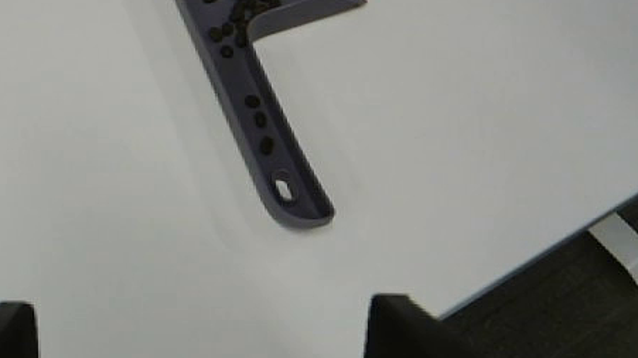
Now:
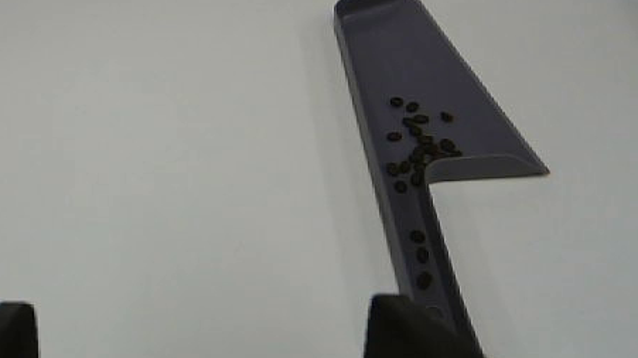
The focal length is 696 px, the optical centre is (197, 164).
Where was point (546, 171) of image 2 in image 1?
[363, 2]
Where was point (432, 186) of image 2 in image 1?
[256, 43]
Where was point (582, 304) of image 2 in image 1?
[413, 131]
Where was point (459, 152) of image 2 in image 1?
[277, 0]
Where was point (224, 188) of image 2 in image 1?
[44, 96]
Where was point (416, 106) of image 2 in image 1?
out of view
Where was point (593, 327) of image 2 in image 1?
[426, 151]
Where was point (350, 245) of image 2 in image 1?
[187, 126]
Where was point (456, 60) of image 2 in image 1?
out of view
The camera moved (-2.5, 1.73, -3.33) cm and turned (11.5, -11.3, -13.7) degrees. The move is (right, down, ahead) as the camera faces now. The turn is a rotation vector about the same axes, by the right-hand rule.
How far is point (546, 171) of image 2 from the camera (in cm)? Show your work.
Match in image 1: (363, 2)
Lens distortion: small
Without the rotation = (363, 2) rotated by (-11.5, 11.3, 13.7) degrees = (531, 200)
Shift in y = 200 - 171 = 29 px
Pixels from centre = 200 - 164 = 36 px
Depth = (focal length * move down - pixels from centre * move ahead) / shift = (696 * 1.73 - 36 * (-3.33)) / 29 = (1204.08 - (-119.88)) / 29 = 1323.96 / 29 = 45.7 cm
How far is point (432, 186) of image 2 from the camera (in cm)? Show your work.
Match in image 1: (256, 43)
Lens distortion: small
Without the rotation = (256, 43) rotated by (-11.5, 11.3, 13.7) degrees = (407, 216)
Shift in y = 216 - 186 = 30 px
Pixels from centre = 216 - 164 = 52 px
Depth = (focal length * move down - pixels from centre * move ahead) / shift = (696 * 1.73 - 52 * (-3.33)) / 30 = (1204.08 - (-173.16)) / 30 = 1377.24 / 30 = 45.9 cm
